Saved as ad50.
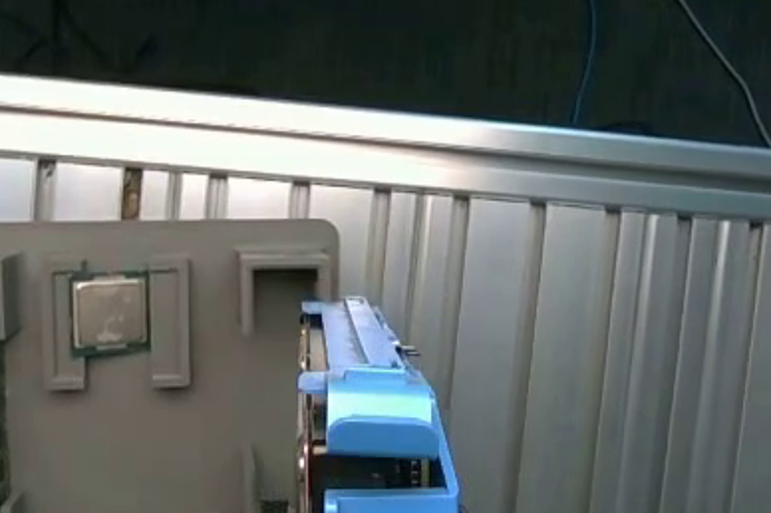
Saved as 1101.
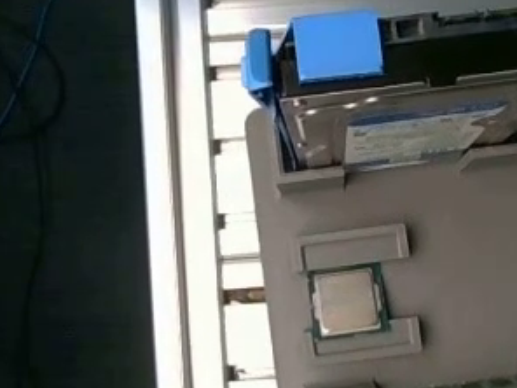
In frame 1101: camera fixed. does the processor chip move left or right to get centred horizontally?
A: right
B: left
B
